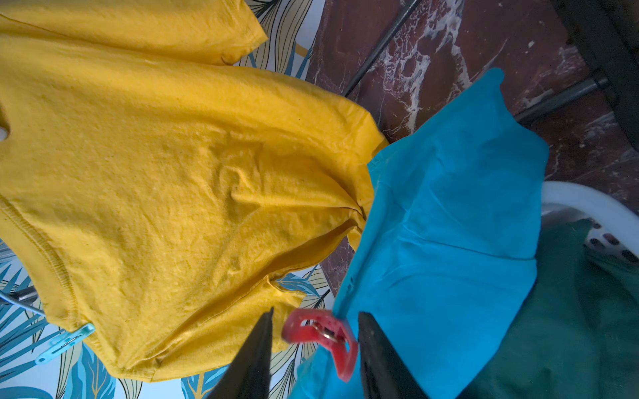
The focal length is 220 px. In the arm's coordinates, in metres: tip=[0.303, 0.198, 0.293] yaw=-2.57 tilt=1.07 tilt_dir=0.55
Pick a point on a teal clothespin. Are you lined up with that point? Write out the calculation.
Teal clothespin: at (63, 342)
Going straight down, the gripper lands at: (570, 190)
Gap right in the image ≈ -0.238 m
Gap up in the image ≈ -0.178 m
Image right, in the arm's axes = (cos(yaw), sin(yaw)) = (cos(-2.57), sin(-2.57)) = (-0.841, -0.541)
Image up, in the arm's axes = (-sin(yaw), cos(yaw)) = (0.541, -0.841)
Move = gap right × image right + gap up × image up = -0.238 × (-0.841, -0.541) + (-0.178) × (0.541, -0.841) = (0.104, 0.278) m
Target = tip + move = (0.303, 0.198) + (0.104, 0.278) = (0.407, 0.476) m
Distance to move = √(0.104² + 0.278²) = 0.297 m
Lined up (within 0.02 m)? 0.297 ≥ 0.02, so no
